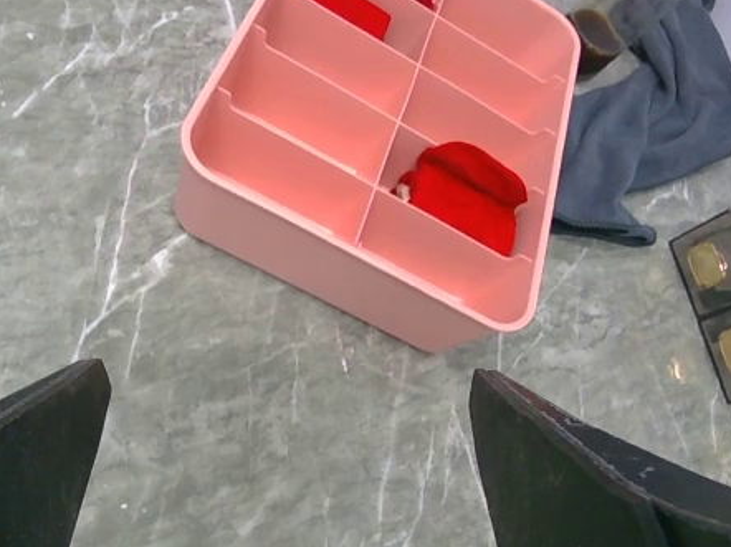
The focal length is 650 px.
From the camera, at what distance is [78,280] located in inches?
14.68

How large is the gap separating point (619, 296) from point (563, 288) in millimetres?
62

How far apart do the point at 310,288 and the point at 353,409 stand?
0.275ft

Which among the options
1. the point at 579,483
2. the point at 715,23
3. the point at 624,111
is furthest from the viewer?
the point at 715,23

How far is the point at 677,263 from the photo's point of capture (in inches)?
24.59

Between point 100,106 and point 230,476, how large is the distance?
0.845 ft

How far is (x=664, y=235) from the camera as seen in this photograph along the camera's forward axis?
63.4 cm

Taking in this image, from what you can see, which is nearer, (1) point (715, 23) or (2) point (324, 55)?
(2) point (324, 55)

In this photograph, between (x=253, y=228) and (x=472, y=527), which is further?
(x=472, y=527)

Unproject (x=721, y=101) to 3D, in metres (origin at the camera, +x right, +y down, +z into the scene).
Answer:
(0.393, -0.190, 0.754)

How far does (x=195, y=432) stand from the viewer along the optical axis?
0.368 metres

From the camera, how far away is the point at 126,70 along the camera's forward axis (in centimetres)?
44.5

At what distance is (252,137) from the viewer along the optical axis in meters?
0.403

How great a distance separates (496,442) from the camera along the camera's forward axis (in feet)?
0.419

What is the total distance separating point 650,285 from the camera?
59.7 centimetres

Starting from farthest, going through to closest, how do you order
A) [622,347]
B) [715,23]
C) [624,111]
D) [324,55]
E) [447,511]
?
[715,23], [624,111], [622,347], [324,55], [447,511]

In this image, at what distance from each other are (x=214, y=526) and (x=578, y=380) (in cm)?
30.4

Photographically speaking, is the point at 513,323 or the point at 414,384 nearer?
the point at 513,323

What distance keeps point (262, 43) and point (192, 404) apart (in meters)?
0.231

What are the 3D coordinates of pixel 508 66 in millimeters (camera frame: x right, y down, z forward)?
(112, -163, 527)

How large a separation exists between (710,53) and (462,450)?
1.944 feet

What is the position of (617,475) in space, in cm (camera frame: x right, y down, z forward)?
(3.3, 2.6, 8.6)

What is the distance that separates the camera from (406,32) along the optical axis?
1.693 ft
